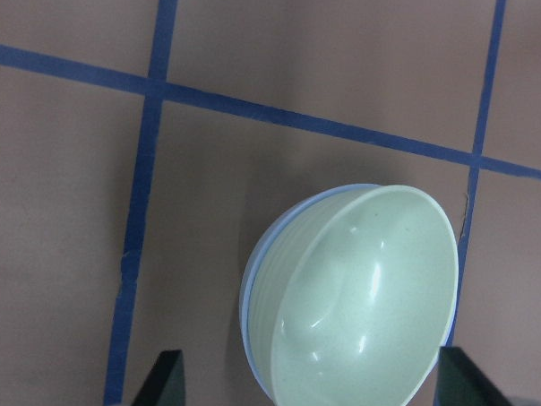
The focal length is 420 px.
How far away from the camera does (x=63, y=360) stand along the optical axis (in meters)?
0.23

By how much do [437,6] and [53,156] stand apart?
0.889ft

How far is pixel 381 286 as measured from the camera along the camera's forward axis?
0.899 feet

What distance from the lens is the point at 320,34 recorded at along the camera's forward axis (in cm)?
26.6

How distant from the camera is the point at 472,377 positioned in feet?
0.40

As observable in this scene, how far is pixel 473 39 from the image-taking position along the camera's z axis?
1.015 ft

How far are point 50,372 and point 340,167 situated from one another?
0.689 feet

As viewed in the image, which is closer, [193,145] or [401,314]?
[193,145]

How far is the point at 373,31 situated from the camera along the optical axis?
0.916 feet

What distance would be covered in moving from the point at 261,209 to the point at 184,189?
48mm

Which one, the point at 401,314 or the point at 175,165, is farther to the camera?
the point at 401,314

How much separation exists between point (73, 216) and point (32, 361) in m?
0.08

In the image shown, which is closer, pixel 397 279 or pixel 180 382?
pixel 180 382

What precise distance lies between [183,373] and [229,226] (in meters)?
0.12

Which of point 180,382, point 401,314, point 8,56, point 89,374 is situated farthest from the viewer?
point 401,314

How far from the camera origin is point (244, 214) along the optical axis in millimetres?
257

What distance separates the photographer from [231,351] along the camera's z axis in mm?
261

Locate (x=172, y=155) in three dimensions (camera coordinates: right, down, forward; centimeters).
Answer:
(-5.6, -2.7, 24.0)

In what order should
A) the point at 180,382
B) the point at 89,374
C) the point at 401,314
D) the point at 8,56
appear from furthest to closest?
the point at 401,314 > the point at 89,374 > the point at 8,56 > the point at 180,382

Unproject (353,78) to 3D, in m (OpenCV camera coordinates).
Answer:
(0.055, -0.083, 0.277)

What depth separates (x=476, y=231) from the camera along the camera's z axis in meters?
0.32

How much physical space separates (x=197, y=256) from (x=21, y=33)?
147mm

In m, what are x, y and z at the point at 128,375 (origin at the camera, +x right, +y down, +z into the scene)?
(-0.082, 0.100, 0.240)
